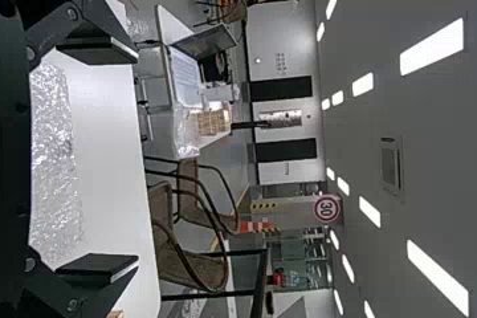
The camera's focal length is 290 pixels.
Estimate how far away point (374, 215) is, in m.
5.241
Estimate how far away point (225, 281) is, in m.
1.542
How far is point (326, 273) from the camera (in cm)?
1123.1
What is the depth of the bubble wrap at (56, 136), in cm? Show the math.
Real size ≈ 25.4 cm
Opposite edges: (56, 66), (56, 261)
Size in the image = 261 - 66 = 195 px
Depth = focal length * real size / size in the image = 290 * 25.4 / 195 = 37.8 cm
